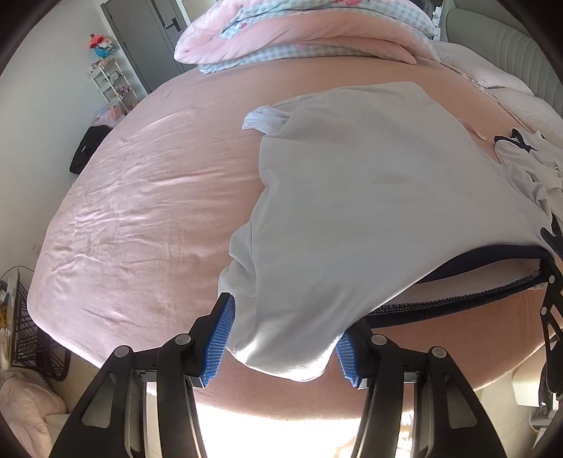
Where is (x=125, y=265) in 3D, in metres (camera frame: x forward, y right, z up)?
(0.228, -0.202, -0.036)

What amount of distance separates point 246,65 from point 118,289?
858mm

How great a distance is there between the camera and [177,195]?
273mm

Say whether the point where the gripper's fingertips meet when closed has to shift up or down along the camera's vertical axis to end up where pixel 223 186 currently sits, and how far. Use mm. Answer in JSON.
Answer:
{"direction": "up", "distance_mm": 98}

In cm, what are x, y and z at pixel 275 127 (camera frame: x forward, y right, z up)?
(26.4, -0.5, 14.8)

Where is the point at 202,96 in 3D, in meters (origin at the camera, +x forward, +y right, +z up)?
(0.511, -0.227, 0.419)

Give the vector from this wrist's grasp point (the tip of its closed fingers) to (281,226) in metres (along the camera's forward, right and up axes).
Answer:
(0.026, 0.002, 0.043)

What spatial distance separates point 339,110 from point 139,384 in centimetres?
31.7

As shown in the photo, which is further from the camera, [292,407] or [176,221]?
[176,221]

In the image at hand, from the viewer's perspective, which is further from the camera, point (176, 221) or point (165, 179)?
point (165, 179)

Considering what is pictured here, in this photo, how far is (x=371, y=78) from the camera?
1.215ft

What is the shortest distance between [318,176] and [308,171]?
0.037 ft

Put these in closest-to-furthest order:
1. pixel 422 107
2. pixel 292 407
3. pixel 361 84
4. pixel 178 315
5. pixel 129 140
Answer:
pixel 292 407 → pixel 178 315 → pixel 422 107 → pixel 361 84 → pixel 129 140

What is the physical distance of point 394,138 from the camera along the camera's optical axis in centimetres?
21.1

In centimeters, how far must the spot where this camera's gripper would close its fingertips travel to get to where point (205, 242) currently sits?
12.0

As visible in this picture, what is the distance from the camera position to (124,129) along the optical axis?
1.970ft

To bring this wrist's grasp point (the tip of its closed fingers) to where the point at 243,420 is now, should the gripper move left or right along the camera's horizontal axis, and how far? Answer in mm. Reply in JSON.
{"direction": "left", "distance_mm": 28}

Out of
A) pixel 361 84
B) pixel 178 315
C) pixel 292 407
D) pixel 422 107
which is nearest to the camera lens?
pixel 292 407

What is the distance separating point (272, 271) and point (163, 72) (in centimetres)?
298.5

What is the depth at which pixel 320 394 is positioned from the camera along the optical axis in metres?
0.123

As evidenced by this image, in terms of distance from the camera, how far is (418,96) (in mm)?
251

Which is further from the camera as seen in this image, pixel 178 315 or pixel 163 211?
pixel 163 211

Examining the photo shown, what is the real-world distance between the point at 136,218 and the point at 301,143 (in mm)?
256

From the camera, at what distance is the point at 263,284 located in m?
0.131

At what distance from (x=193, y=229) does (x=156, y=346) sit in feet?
0.438

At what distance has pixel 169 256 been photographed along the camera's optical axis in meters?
0.218

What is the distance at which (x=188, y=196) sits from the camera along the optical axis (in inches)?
10.44
